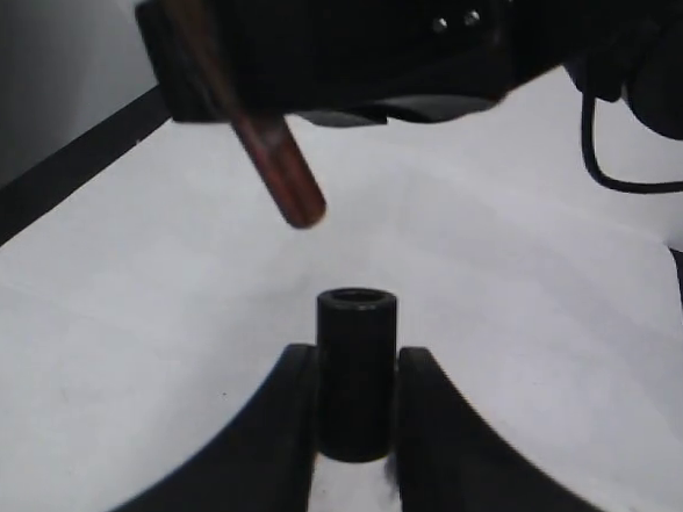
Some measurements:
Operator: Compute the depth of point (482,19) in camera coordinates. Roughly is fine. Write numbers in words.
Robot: eleven centimetres
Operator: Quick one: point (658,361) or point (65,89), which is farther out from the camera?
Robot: point (65,89)
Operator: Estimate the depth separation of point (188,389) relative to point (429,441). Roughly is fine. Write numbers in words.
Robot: thirty-one centimetres
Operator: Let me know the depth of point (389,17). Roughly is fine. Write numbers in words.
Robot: ten centimetres
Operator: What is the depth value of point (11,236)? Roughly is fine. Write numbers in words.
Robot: forty-six centimetres
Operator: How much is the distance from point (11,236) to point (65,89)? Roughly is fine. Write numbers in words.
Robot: thirty-eight centimetres
